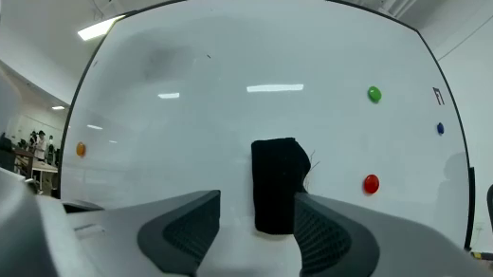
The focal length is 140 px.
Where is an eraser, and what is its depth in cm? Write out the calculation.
Pixel: (278, 185)
Edges: (253, 187), (304, 185)
Size in pixels = sqrt((304 - 253)**2 + (187 - 185)**2) = 51 px
True size ~ 6.2 cm
Distance = focal length * true size / size in pixels = 140 * 6.2 / 51 = 17.0 cm
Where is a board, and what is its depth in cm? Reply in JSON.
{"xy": [235, 120], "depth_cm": 21.6}
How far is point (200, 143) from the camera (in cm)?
20.5
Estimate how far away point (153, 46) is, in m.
0.273
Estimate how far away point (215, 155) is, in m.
0.200
